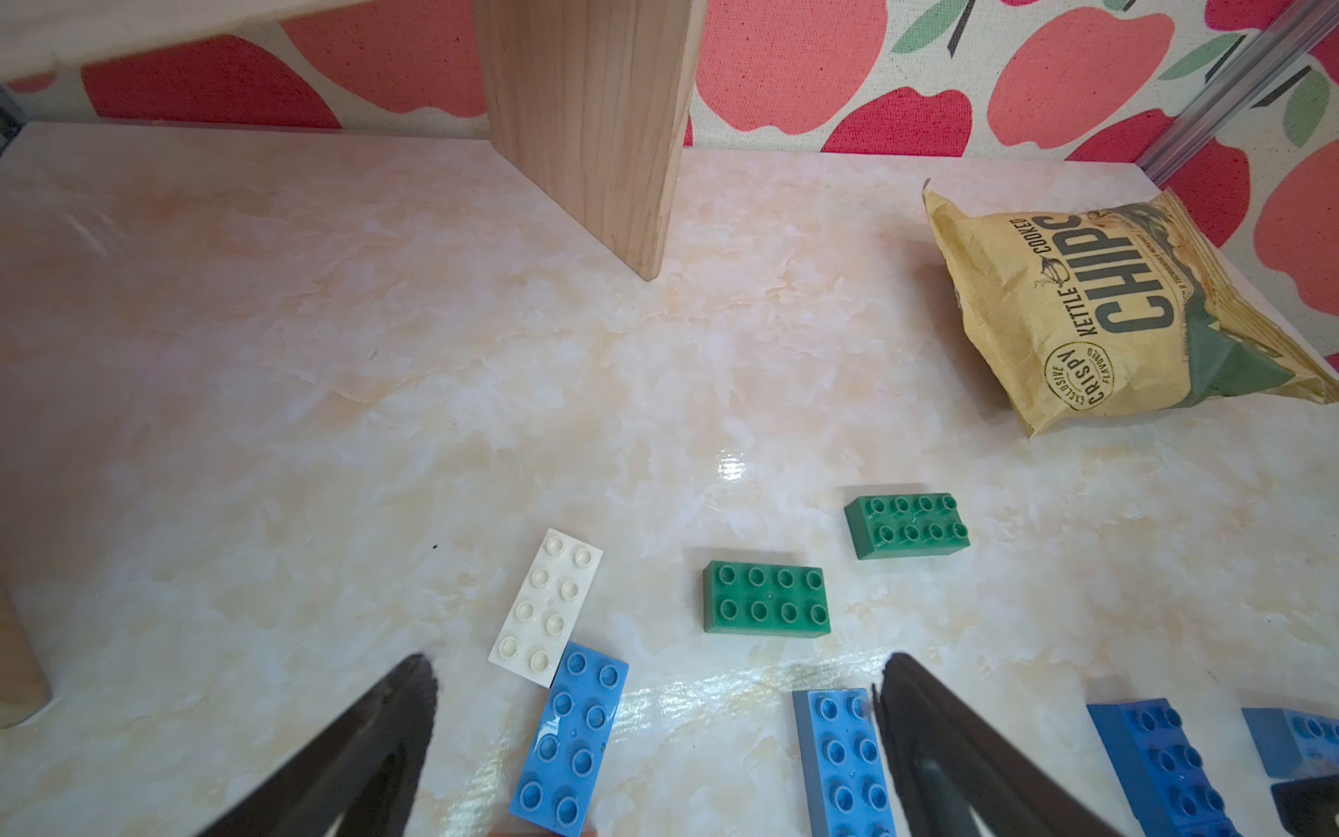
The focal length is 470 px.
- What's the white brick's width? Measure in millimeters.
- 32 millimeters
